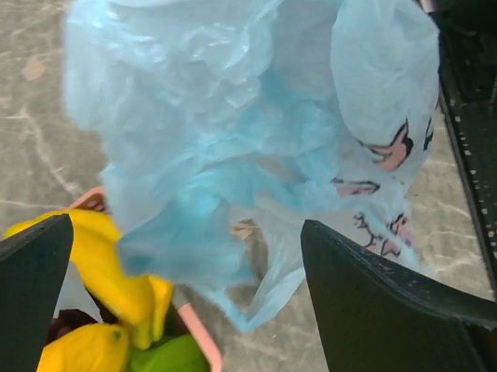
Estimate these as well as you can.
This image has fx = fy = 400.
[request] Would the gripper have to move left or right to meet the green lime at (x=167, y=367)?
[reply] Left.
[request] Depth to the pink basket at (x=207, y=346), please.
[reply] ~0.332 metres.
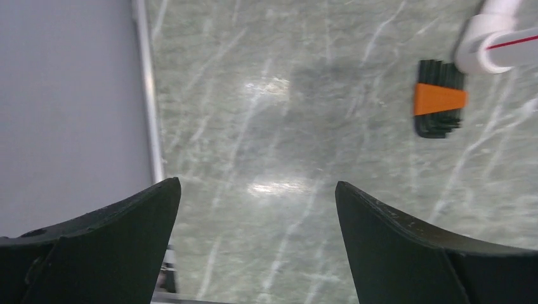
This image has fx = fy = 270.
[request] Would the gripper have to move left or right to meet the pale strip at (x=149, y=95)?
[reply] Left.
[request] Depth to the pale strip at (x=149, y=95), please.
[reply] ~0.314 metres.
